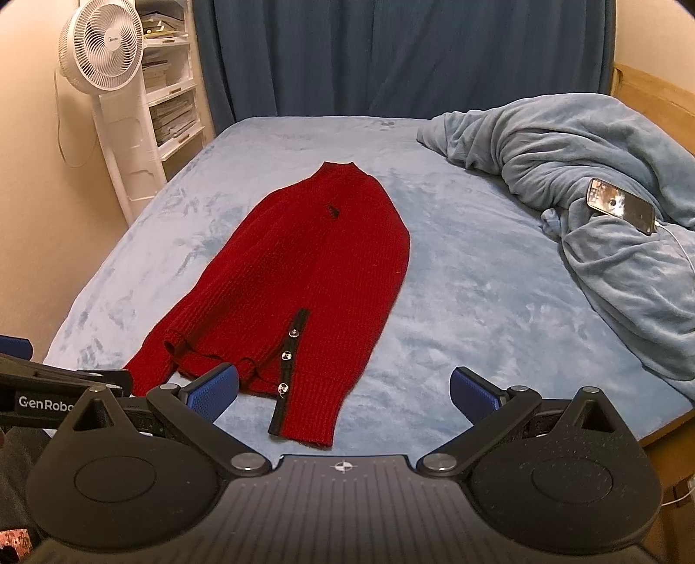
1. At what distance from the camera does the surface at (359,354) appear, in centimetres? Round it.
~40 centimetres.
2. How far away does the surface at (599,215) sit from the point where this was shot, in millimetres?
~472 millimetres.
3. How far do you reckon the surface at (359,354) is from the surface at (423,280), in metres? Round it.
~0.19 metres.
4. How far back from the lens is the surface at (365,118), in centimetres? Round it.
~130 centimetres.
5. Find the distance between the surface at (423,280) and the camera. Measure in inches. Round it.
~21 inches.
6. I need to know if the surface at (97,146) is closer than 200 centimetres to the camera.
Yep.
